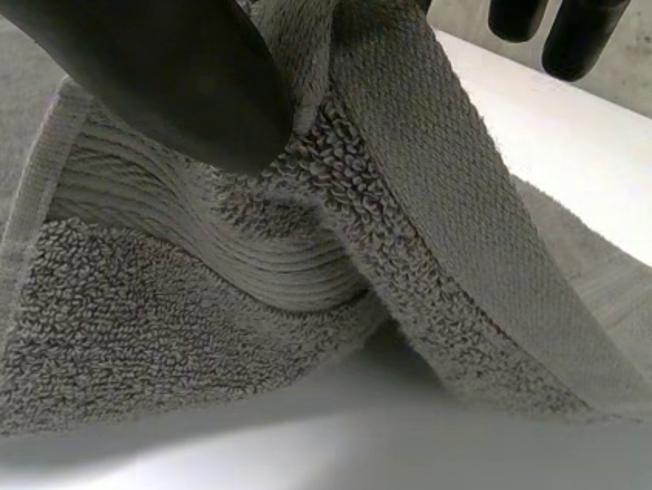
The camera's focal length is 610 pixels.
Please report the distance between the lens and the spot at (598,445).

roughly 24.2 centimeters

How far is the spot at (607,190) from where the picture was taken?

roughly 47.4 centimeters

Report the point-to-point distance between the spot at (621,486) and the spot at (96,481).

roughly 18.5 centimeters

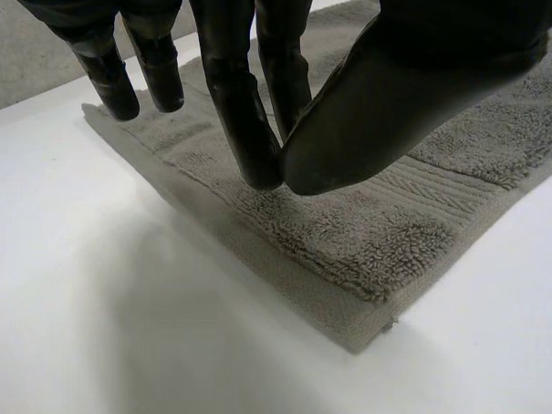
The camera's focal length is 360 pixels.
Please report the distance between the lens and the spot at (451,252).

roughly 13.8 centimeters

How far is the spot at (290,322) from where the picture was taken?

roughly 13.2 centimeters

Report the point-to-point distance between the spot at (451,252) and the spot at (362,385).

roughly 6.3 centimeters

